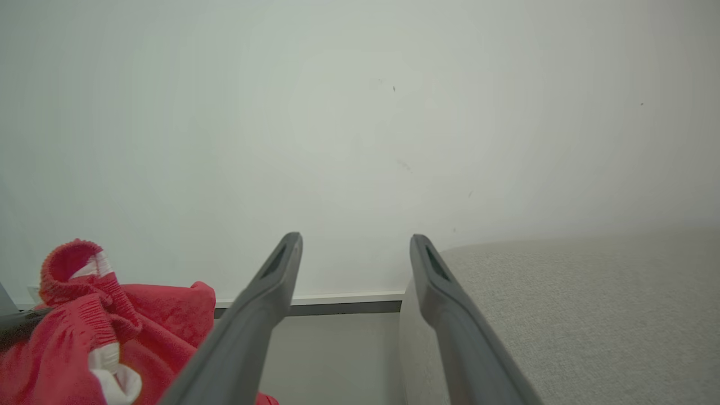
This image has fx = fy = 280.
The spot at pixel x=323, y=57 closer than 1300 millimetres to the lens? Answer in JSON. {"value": true}
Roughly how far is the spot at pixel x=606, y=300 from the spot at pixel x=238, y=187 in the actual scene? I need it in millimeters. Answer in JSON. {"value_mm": 693}
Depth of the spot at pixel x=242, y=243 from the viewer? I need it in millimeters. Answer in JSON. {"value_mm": 726}
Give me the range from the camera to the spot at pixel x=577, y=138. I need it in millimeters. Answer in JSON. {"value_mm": 604}
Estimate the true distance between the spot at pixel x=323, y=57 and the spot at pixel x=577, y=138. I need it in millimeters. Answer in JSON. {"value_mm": 584}
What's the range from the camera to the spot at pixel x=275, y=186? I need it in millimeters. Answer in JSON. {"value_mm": 661}
